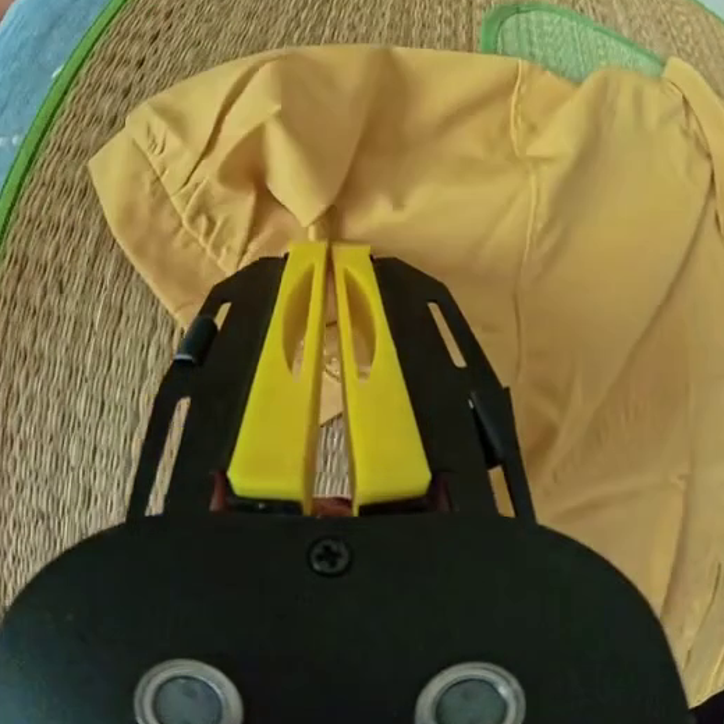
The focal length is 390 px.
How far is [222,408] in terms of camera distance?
0.251 ft

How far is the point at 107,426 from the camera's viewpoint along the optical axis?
0.19 metres

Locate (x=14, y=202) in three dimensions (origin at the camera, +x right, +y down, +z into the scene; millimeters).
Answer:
(-230, -90, 178)

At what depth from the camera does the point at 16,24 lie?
16.0 cm

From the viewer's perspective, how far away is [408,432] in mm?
77

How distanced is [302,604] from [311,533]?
11mm

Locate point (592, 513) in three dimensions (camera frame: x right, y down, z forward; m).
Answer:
(0.169, 0.120, 0.260)

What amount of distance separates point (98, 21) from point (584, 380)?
450 mm

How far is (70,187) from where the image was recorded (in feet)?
0.61

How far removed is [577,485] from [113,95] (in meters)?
0.42

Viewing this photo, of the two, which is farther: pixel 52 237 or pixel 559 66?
pixel 559 66

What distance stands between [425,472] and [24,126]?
1.052 ft

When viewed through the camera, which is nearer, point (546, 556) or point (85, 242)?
point (546, 556)

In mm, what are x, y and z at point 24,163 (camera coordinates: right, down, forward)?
(-228, -118, 176)

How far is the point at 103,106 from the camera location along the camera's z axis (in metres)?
0.19

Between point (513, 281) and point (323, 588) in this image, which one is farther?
point (513, 281)

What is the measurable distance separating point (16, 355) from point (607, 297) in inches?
15.21

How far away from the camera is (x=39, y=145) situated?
0.589 ft

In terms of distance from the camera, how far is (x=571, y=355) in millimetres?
239

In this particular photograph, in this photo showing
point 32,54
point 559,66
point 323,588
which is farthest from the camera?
point 559,66

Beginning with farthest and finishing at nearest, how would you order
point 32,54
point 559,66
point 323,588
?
point 559,66 > point 32,54 > point 323,588

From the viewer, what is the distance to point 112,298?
0.20 metres

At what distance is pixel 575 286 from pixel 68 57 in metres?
0.41
